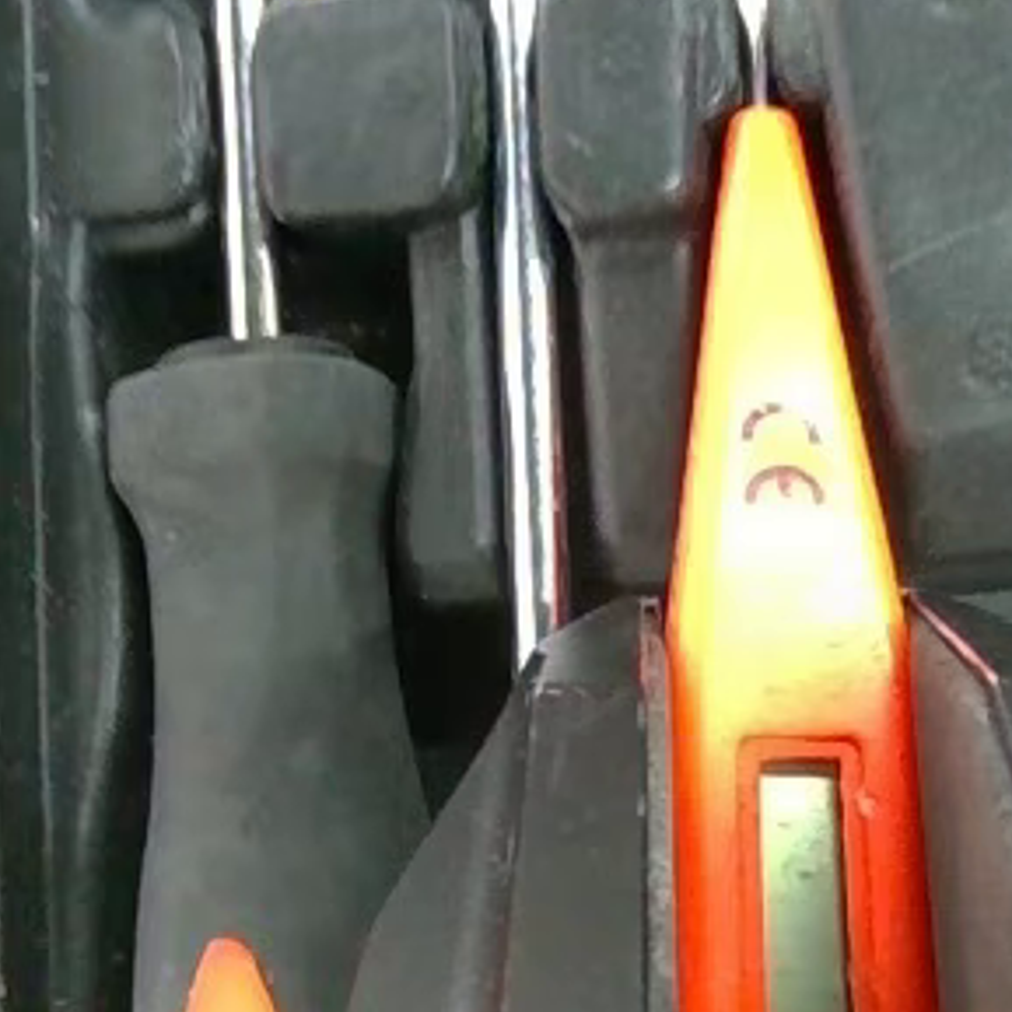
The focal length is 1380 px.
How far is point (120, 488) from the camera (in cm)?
10.3
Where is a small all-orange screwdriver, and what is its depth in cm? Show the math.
Location: (779, 782)
Edge pixels: (674, 658), (905, 656)
Span in the image = sqrt((905 - 674)**2 + (658 - 656)**2) = 231 px
Actual span ~ 1.5 cm
Distance = focal length * actual span / span in the image = 1380 * 1.5 / 231 = 9.0 cm
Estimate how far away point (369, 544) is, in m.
0.103
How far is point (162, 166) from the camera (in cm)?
10.6
